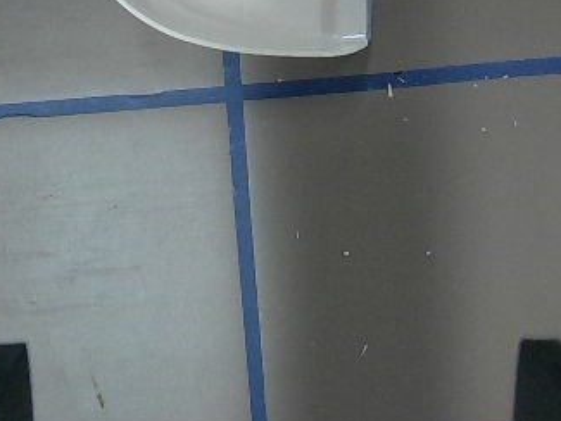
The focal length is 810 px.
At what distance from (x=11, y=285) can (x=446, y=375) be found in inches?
11.13

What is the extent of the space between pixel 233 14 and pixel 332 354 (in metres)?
0.223

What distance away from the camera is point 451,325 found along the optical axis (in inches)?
20.67

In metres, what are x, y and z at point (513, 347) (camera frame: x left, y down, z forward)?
(-0.146, 0.086, 0.531)

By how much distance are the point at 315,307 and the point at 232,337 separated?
5.6 cm

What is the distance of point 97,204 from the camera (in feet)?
1.617

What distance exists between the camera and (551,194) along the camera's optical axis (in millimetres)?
504

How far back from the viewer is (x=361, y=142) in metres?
0.489

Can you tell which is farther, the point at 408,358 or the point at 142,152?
the point at 408,358

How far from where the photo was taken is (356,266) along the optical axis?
51.1 centimetres

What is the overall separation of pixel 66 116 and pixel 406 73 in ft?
0.671

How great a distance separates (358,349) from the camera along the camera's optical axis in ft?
1.728

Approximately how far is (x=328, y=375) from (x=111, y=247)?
16.2 centimetres

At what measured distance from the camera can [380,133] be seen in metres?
0.488

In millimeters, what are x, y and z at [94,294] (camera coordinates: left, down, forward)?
(118, 53, 509)

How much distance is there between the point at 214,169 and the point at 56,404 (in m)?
0.190

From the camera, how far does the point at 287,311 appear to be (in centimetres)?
51.8

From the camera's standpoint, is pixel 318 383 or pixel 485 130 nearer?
pixel 485 130

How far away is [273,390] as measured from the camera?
1.747 feet

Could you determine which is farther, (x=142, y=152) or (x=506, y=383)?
(x=506, y=383)

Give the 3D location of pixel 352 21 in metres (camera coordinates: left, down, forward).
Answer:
(-0.042, -0.109, 0.465)
